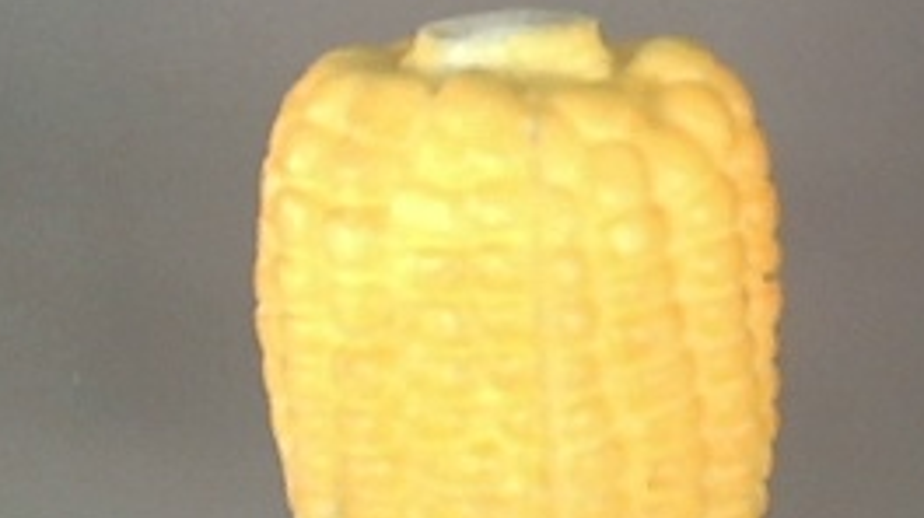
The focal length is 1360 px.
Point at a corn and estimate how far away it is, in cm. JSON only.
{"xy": [516, 215], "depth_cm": 11.0}
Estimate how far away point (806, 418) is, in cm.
44.1
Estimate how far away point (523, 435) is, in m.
0.113
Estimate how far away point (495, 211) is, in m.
0.110
